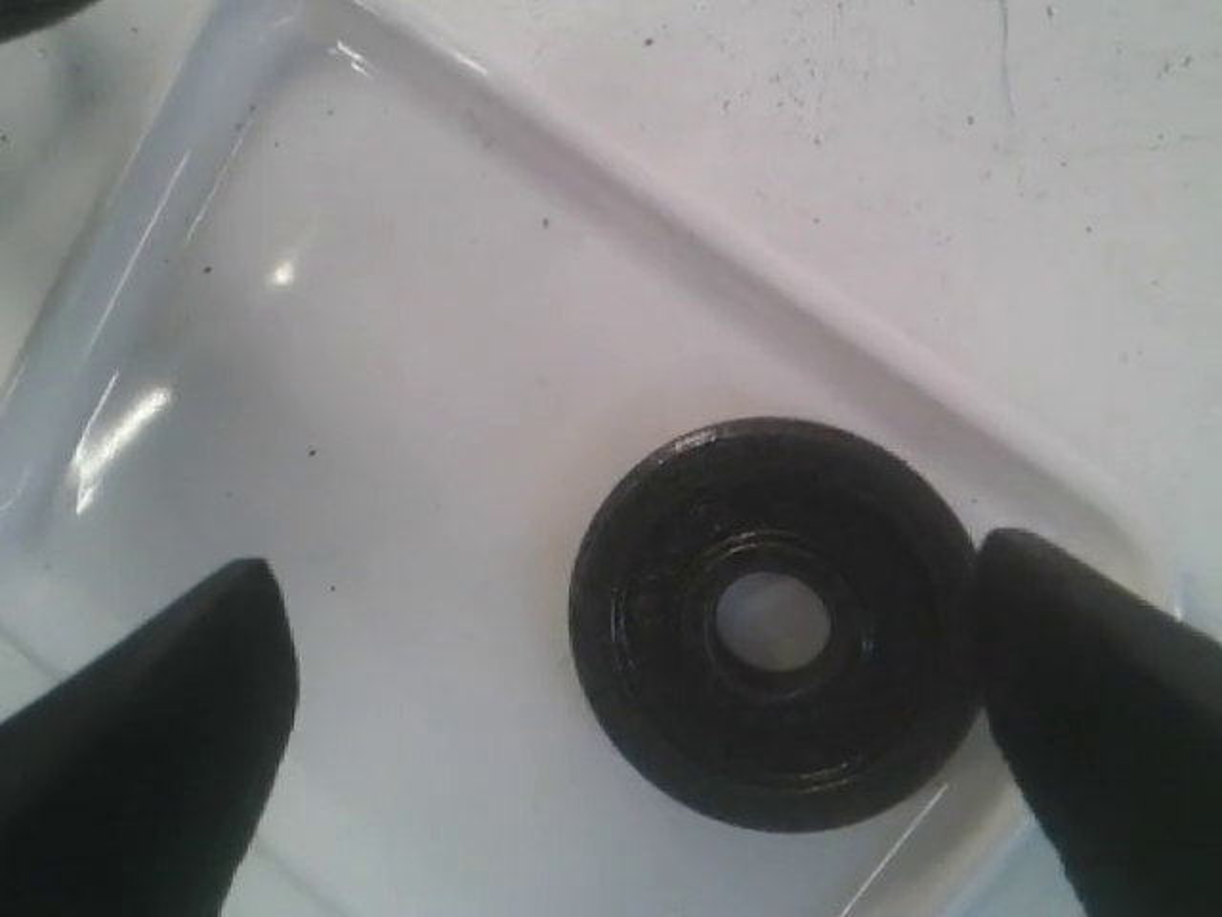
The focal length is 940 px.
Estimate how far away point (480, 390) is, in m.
0.224
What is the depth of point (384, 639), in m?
0.231
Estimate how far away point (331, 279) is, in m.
0.231
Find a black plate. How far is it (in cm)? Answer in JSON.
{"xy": [774, 621], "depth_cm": 20.9}
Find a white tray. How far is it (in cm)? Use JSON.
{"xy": [382, 363], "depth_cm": 22.9}
